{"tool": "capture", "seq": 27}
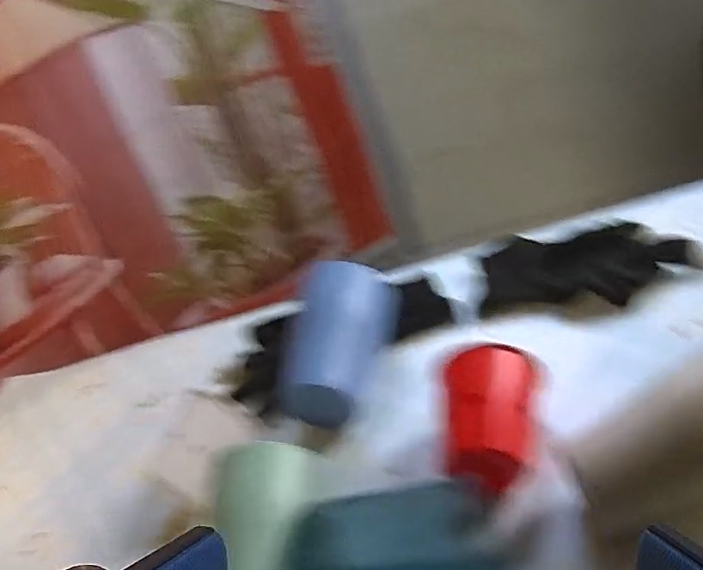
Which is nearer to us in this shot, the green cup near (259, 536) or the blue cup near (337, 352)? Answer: Looks like the green cup.
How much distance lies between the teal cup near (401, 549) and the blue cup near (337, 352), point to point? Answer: Best guess: 6.9 inches.
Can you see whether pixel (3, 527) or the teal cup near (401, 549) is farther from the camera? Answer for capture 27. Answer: Pixel (3, 527) is deeper.
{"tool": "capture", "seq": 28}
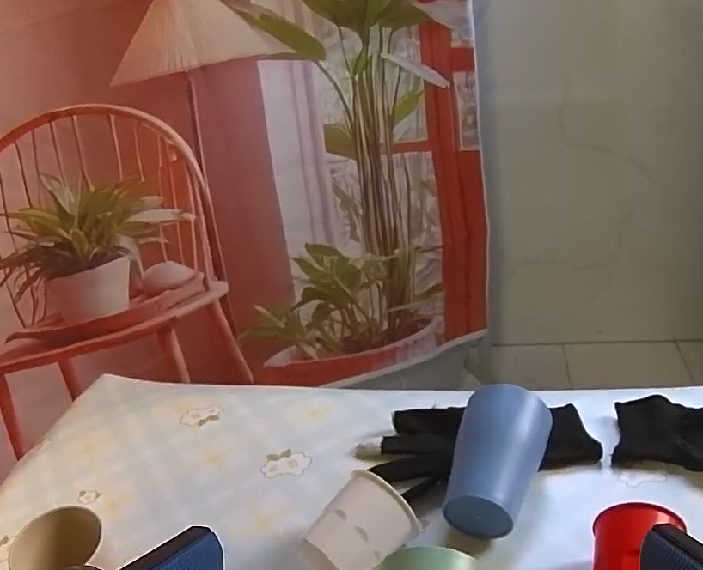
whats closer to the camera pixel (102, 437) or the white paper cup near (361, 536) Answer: The white paper cup near (361, 536) is nearer the lens.
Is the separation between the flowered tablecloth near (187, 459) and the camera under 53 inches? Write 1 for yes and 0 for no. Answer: 1
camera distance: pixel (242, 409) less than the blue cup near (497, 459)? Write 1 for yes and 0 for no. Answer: 0
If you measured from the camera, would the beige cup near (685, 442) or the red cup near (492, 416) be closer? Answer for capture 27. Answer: The beige cup, I think.
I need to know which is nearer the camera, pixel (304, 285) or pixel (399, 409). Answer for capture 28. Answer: That would be pixel (399, 409).
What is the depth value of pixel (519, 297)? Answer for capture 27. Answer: I'd say 18.7 inches.
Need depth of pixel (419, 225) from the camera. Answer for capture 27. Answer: 60.4 inches from the camera.
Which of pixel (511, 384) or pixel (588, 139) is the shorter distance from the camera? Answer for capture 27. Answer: It looks like pixel (511, 384) is nearer.
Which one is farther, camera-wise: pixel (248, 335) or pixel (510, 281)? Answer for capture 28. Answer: Looks like pixel (510, 281).
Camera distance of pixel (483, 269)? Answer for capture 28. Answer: That's 48.3 inches.
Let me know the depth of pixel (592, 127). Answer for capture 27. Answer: Approximately 55.5 inches.
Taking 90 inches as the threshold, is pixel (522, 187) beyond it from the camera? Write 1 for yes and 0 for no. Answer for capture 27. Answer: 0
